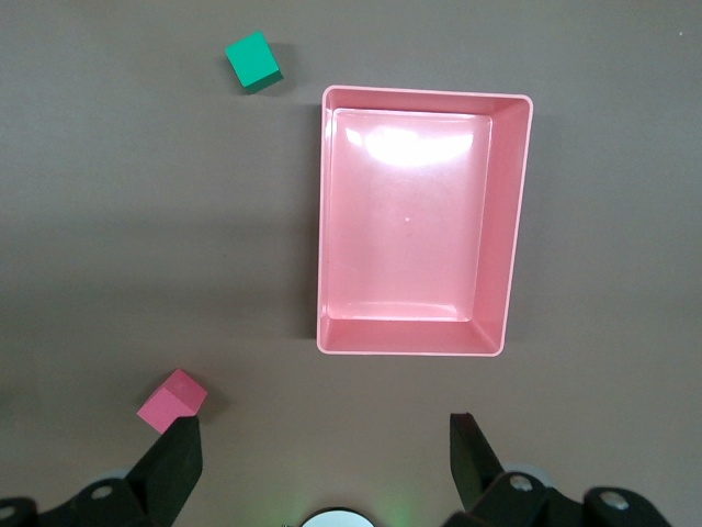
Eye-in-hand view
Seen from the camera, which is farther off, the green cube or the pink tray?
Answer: The pink tray
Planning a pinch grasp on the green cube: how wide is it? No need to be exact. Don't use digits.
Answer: Five centimetres
